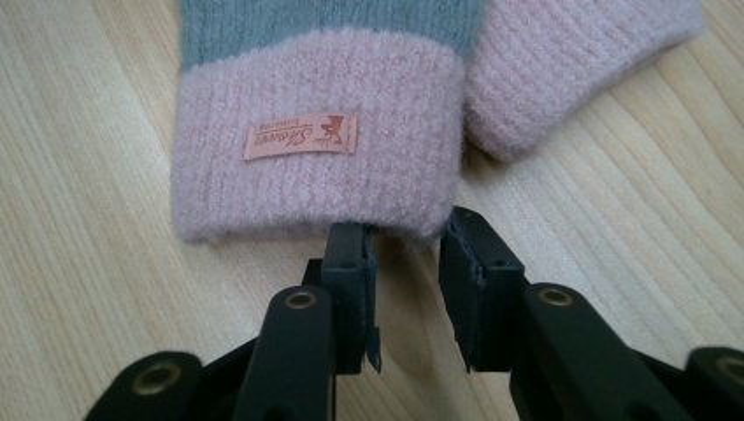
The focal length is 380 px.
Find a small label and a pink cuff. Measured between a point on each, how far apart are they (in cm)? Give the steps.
Small label: at (300, 135), depth ≈ 10.2 cm
Pink cuff: at (334, 185), depth ≈ 9.9 cm
Difference across the image ≈ 1.6 cm
Depth difference = 10.2 - 9.9 = 0.3 cm
Total distance = √(difference across the image² + depth difference²) = √(1.6² + 0.3²) = 1.6 cm
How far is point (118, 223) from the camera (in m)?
0.117
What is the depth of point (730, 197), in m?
0.118
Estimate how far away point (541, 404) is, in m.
0.060
